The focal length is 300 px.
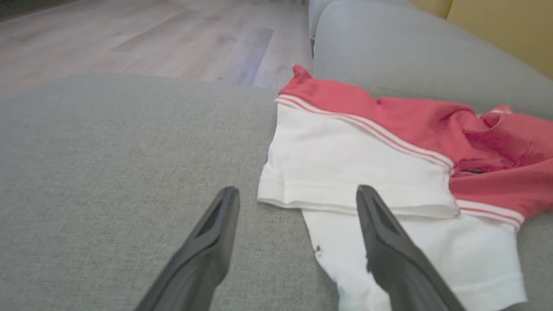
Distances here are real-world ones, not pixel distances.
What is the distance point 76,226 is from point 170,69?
130.1 centimetres

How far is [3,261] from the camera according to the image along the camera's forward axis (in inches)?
6.22

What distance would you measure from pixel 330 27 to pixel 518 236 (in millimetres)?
966

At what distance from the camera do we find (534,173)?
20.4 centimetres

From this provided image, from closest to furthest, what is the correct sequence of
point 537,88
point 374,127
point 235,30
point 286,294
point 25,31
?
point 286,294, point 374,127, point 537,88, point 25,31, point 235,30

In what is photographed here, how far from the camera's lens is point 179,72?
4.426ft

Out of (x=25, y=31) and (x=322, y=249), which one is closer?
(x=322, y=249)

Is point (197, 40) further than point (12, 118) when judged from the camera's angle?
Yes

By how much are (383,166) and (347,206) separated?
4.7cm

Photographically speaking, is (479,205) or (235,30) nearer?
(479,205)

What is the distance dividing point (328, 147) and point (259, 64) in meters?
1.403

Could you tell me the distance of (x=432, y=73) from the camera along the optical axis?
0.577m

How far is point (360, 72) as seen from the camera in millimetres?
601

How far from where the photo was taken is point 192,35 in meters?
1.824

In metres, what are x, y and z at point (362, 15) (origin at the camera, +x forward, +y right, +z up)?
(1.026, 0.293, 0.476)

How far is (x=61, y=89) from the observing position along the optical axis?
12.85 inches

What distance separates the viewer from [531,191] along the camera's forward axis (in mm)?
202

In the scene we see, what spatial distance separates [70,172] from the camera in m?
0.215

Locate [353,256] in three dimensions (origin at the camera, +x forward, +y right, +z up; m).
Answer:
(0.162, 0.043, -0.056)

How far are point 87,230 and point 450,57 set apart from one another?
731 millimetres

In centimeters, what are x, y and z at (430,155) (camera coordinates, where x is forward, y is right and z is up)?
(22.5, 12.0, 0.0)

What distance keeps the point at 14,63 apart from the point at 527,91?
5.669ft

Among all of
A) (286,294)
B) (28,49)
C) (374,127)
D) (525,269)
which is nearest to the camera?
(286,294)
